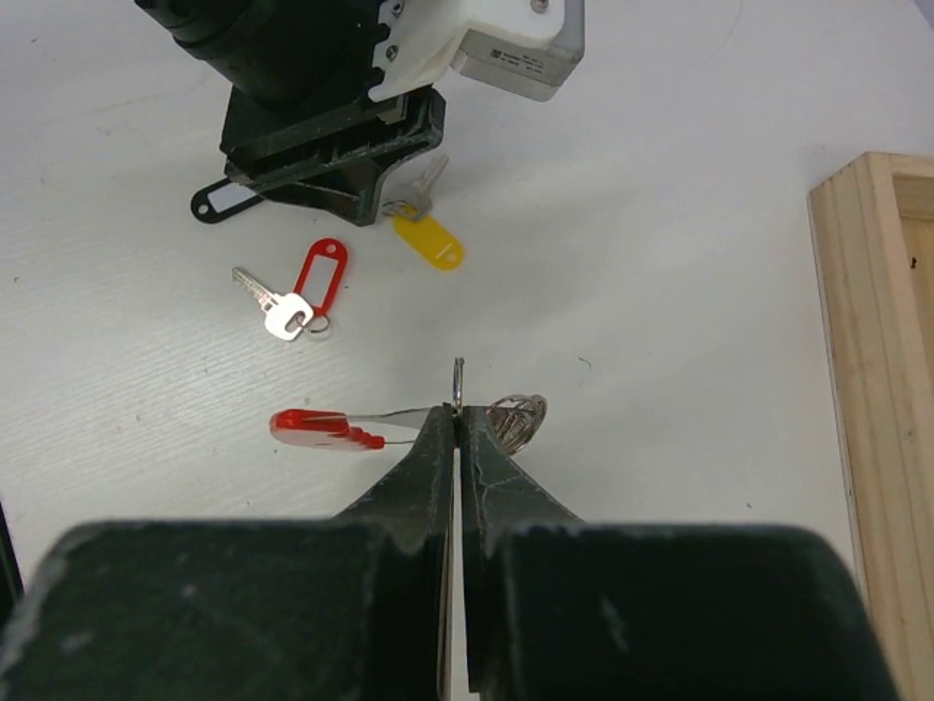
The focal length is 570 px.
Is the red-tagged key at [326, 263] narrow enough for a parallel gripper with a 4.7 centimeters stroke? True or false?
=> true
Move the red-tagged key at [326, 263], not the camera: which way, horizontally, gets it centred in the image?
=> right
